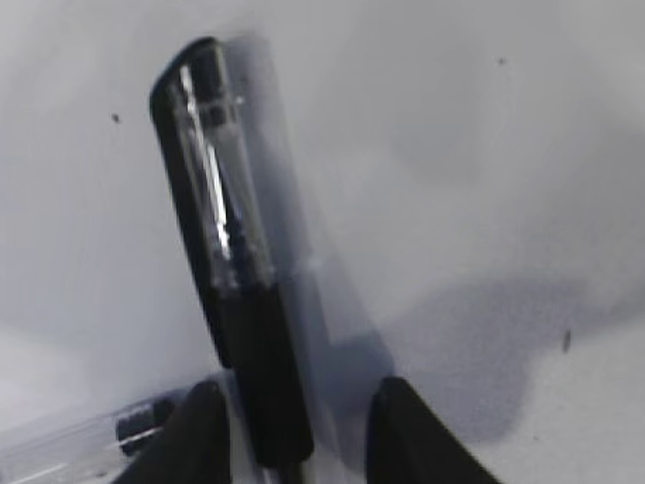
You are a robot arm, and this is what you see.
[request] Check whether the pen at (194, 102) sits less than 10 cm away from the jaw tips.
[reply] Yes.
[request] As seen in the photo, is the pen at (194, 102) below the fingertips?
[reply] No.
